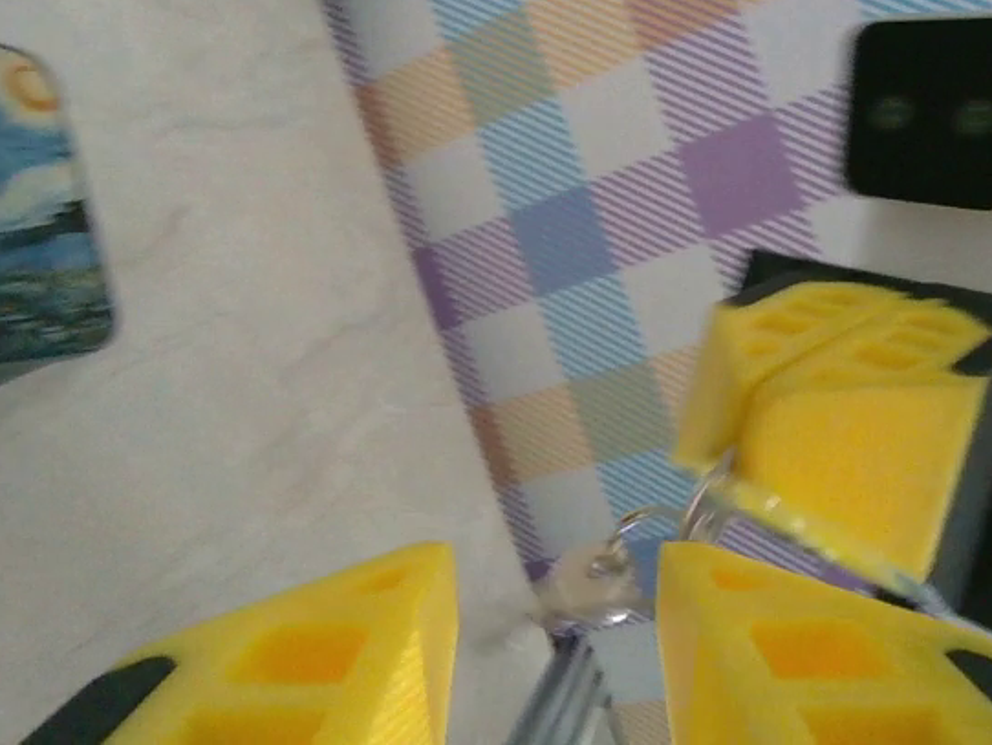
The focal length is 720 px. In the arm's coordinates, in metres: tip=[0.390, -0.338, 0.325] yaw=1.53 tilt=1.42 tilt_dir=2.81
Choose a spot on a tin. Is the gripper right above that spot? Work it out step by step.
Tin: pixel (32, 215)
Spot straight below the gripper: left of the image
Offset right in the image ≈ -0.025 m, ignoring height (the point only appears right of the landing spot because of the viewpoint)
Offset up in the image ≈ 0.182 m
Image right, in the arm's axes = (cos(yaw), sin(yaw)) = (cos(1.53), sin(1.53)) = (0.041, 0.999)
Image up, in the arm's axes = (-sin(yaw), cos(yaw)) = (-0.999, 0.041)
Move = offset right · image right + offset up · image up = -0.025 · (0.041, 0.999) + 0.182 · (-0.999, 0.041) = (-0.183, -0.018) m
Goal = tip + move = (0.390, -0.338) + (-0.183, -0.018) = (0.207, -0.356) m
Length of the move = √((-0.183)² + (-0.018)²) = 0.184 m
Lined up (within 0.02 m)? 0.184 ≥ 0.02, so no
